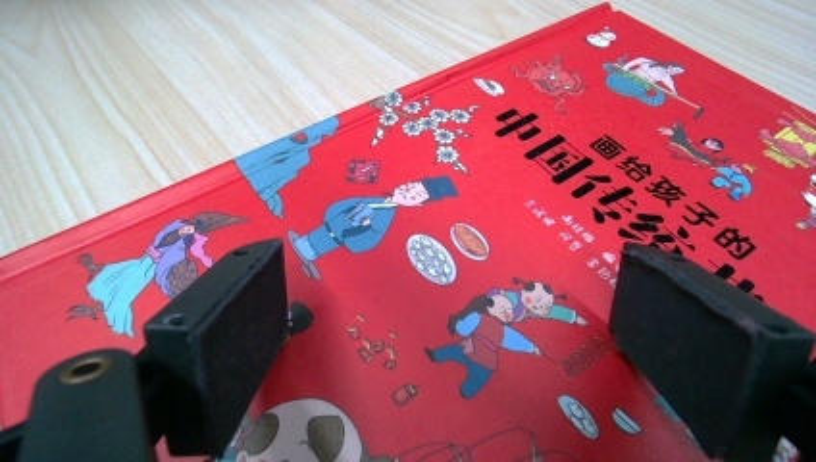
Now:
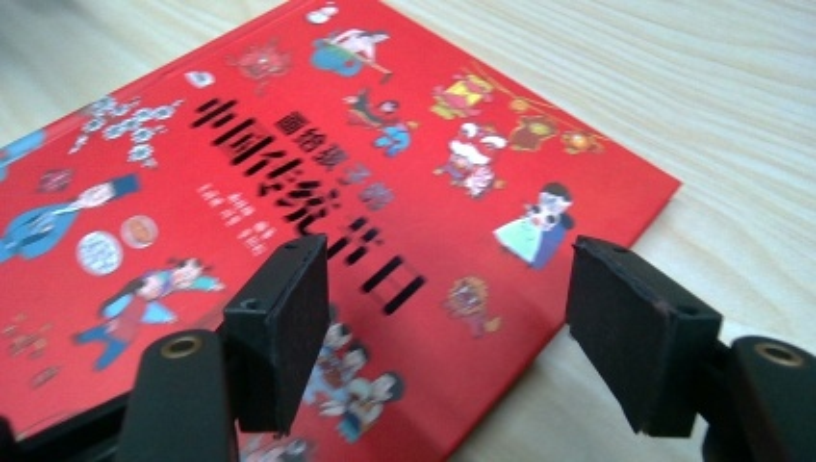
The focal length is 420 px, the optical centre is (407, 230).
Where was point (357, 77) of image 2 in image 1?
[664, 109]
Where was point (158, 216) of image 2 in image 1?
[486, 227]
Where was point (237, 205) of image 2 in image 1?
[574, 228]
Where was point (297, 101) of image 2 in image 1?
[605, 124]
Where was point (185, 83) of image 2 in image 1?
[476, 89]
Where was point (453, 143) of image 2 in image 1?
[806, 195]
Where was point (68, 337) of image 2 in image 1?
[421, 351]
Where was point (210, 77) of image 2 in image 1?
[501, 87]
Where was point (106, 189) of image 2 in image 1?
[421, 188]
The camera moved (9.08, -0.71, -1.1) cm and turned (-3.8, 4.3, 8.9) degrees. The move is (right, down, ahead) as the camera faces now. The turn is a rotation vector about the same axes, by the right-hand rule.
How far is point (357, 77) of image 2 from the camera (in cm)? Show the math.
In image 1: (664, 109)
Lens distortion: small
With the camera's turn undone = (664, 109) rotated by (3.8, -4.3, -8.9) degrees = (605, 48)
Shift in x = 605 - 357 = 248 px
Pixels from centre = 605 - 407 = 198 px
Depth = (focal length · move right - pixels from centre · move ahead) / shift = (420 · 9.08 - 198 · (-1.1)) / 248 = (3813.6 - (-217.8)) / 248 = 4031.4 / 248 = 16.3 cm
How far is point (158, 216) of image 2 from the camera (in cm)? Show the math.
In image 1: (486, 227)
Lens distortion: small
With the camera's turn undone = (486, 227) rotated by (3.8, -4.3, -8.9) degrees = (451, 190)
Shift in x = 451 - 158 = 293 px
Pixels from centre = 451 - 407 = 44 px
Depth = (focal length · move right - pixels from centre · move ahead) / shift = (420 · 9.08 - 44 · (-1.1)) / 293 = (3813.6 - (-48.4)) / 293 = 3862 / 293 = 13.2 cm
